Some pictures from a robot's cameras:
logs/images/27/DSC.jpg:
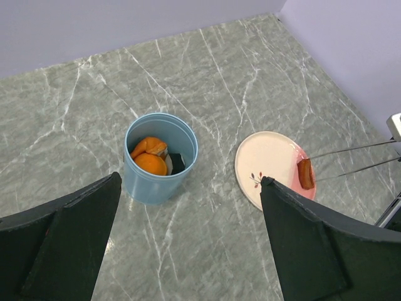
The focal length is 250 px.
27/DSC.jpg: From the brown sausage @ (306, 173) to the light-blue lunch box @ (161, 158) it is 0.360 meters.
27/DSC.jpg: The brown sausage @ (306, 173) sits 0.576 meters from the camera.
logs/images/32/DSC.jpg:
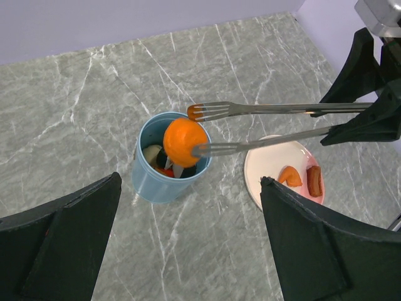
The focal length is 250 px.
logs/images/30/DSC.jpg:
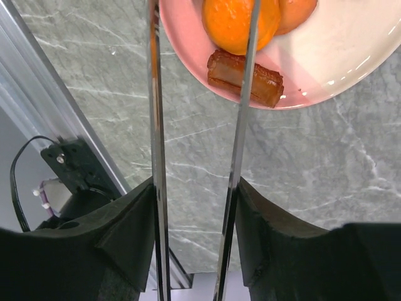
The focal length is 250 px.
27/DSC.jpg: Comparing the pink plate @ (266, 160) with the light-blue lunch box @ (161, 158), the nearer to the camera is the light-blue lunch box.
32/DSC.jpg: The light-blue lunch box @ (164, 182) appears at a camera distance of 0.336 meters.
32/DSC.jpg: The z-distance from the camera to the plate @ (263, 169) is 0.550 meters.
